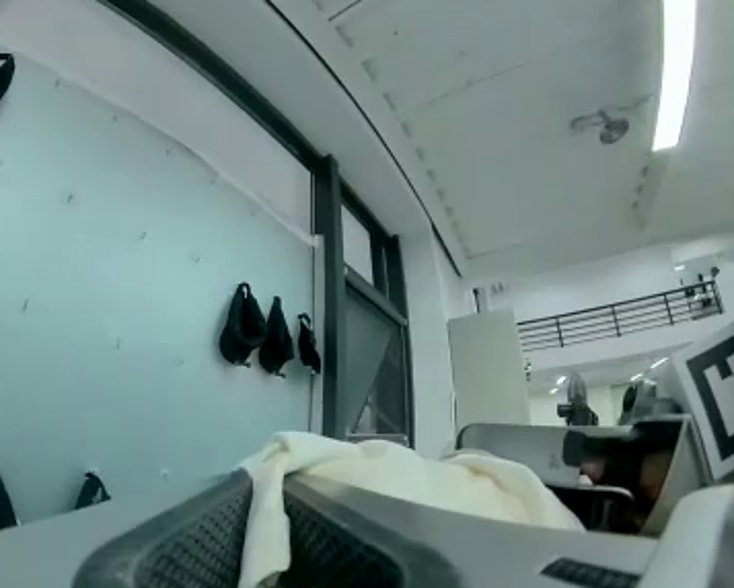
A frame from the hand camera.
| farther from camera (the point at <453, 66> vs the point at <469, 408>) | the point at <469, 408> |
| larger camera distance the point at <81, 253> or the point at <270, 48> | the point at <270, 48> |
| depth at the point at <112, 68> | 67.1 cm |
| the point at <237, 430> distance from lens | 81.8 cm |
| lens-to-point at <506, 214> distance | 275.0 cm |
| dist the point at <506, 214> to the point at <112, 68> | 285.9 cm |
